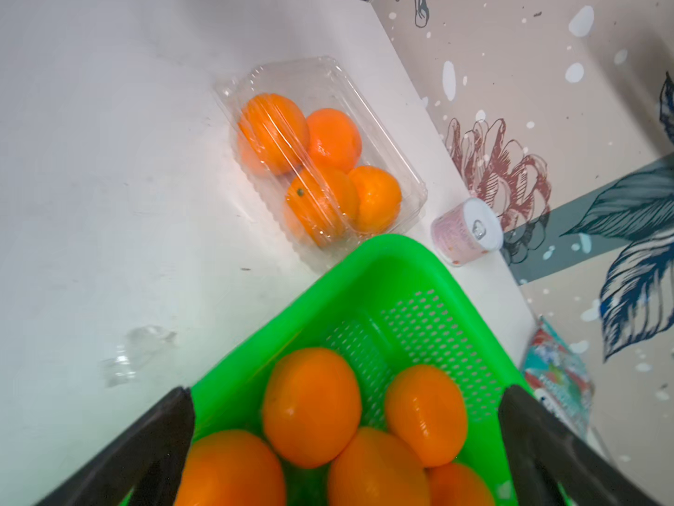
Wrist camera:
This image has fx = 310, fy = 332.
In the image, to move the green tray located at <388, 309> to the orange located at <313, 398>, is the direction down or up? Format: JSON
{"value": "down"}
Which way across the photo must the container located at <468, 234> be dragged so that it reaches the orange located at <313, 398>? Answer right or left. Format: JSON
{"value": "left"}
If the orange located at <313, 398> were pushed to the container located at <468, 234>, would it move closer to the viewer or farther from the viewer? Format: JSON
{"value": "farther"}
Judging by depth from the camera, is the orange located at <313, 398> farther or closer than the green tray located at <388, 309>? Format: JSON
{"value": "closer"}
